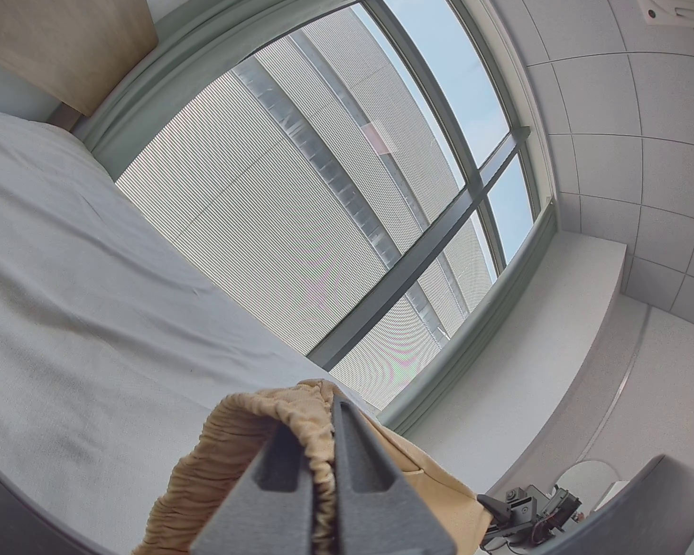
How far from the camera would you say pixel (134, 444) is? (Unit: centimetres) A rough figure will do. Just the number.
17

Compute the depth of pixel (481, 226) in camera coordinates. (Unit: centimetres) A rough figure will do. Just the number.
187

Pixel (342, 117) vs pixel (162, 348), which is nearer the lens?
pixel (162, 348)

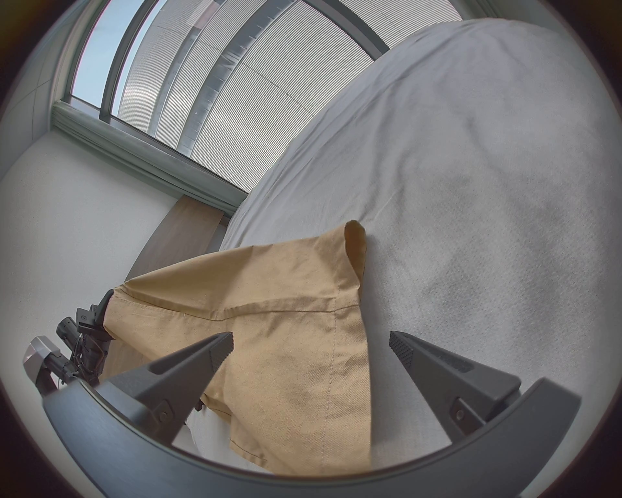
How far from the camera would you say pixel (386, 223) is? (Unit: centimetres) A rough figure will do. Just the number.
15

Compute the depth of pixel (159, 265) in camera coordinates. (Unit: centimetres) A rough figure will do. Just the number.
82

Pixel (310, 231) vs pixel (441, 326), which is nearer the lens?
pixel (441, 326)

